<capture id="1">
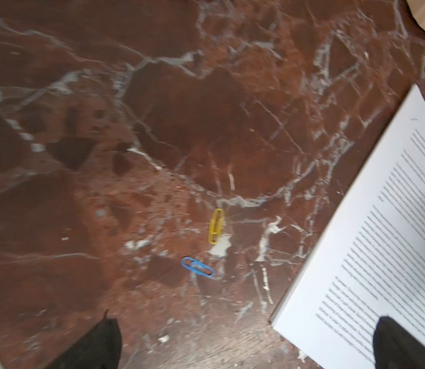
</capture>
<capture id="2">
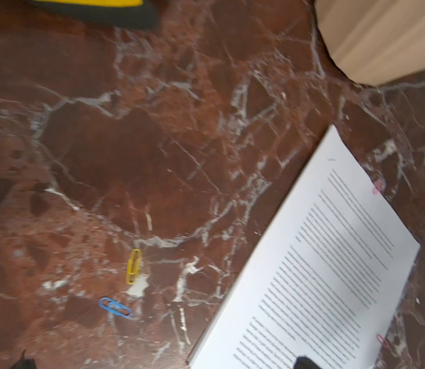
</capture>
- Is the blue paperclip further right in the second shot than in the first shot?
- no
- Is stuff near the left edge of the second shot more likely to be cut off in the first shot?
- no
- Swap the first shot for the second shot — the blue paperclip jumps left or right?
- left
